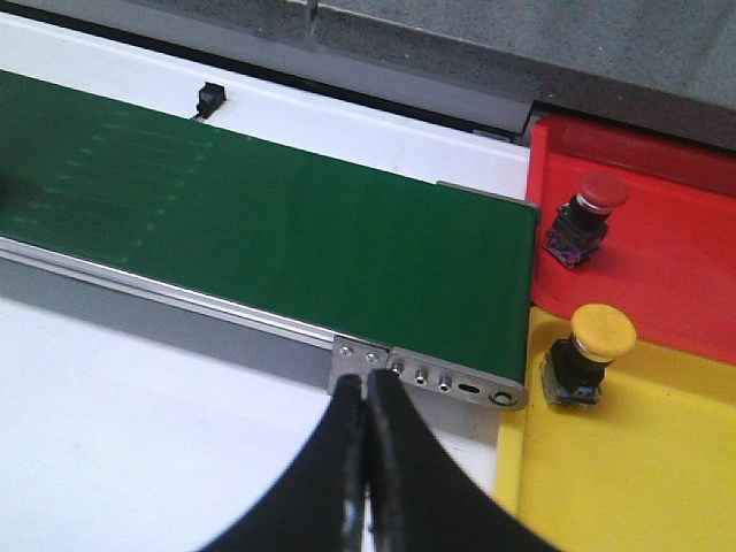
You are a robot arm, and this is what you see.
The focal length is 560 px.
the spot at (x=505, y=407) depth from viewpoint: 32.7 centimeters.
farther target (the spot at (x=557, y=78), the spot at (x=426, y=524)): The spot at (x=557, y=78).
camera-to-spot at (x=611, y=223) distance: 51.0 centimeters.
